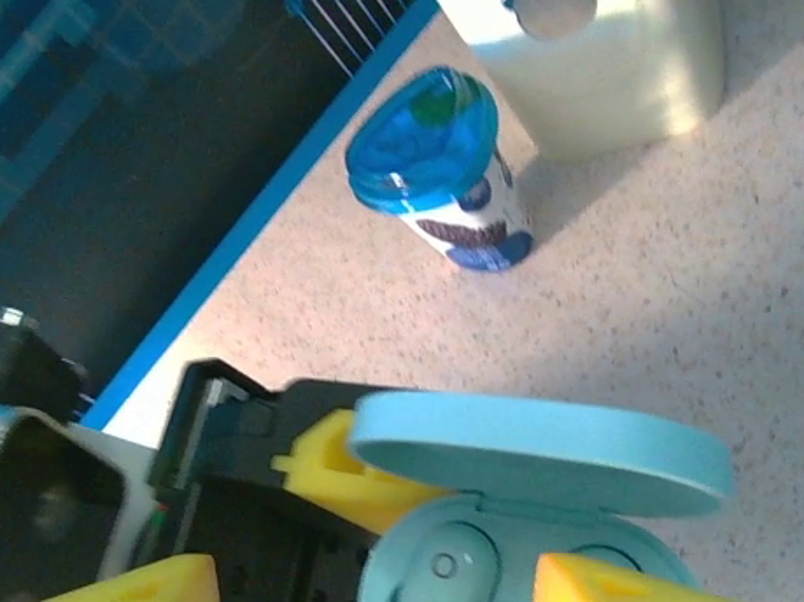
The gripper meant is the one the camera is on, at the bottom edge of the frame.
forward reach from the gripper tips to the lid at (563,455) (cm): 0.5
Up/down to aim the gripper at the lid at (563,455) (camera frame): up
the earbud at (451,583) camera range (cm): 11.9
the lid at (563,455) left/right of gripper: right
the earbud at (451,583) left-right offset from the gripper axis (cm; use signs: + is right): +1.3
